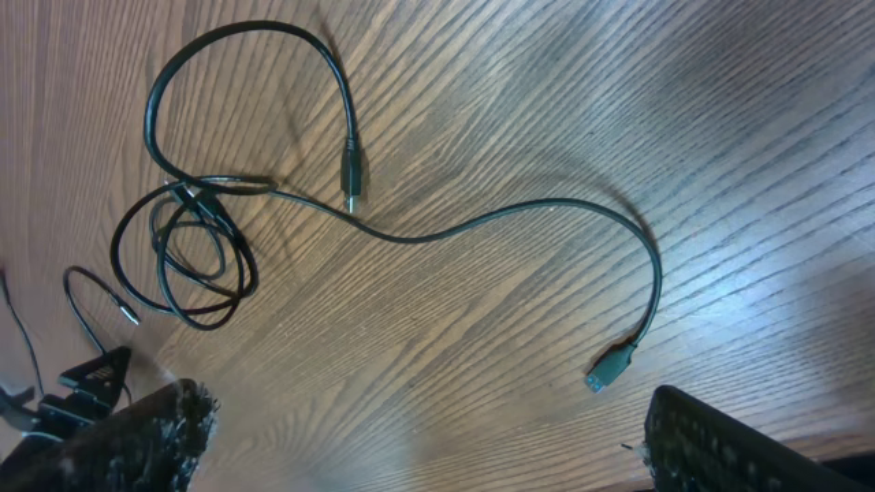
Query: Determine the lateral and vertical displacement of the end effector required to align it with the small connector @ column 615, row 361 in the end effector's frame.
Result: right: 11.4 centimetres / down: 11.2 centimetres
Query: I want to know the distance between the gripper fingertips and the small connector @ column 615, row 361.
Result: 22.1 centimetres
